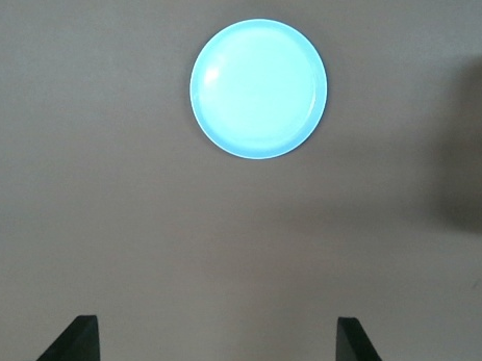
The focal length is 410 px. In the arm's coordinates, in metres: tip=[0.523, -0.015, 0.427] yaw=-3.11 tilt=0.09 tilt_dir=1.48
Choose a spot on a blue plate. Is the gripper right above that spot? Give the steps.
Blue plate: at (258, 81)
Spot straight below the gripper: (239, 176)
Error right in the picture ≈ 0.030 m
Error up in the picture ≈ 0.134 m
Picture right, in the arm's axes = (cos(yaw), sin(yaw)) = (cos(-3.11), sin(-3.11)) = (-1.000, -0.032)
Picture up, in the arm's axes = (-sin(yaw), cos(yaw)) = (0.032, -1.000)
Move = error right · picture right + error up · picture up = 0.030 · (-1.000, -0.032) + 0.134 · (0.032, -1.000) = (-0.026, -0.135) m
Goal = tip + move = (0.523, -0.015) + (-0.026, -0.135) = (0.497, -0.150) m
Distance to move = √((-0.026)² + (-0.135)²) = 0.137 m
Lined up (within 0.02 m)? 0.137 ≥ 0.02, so no
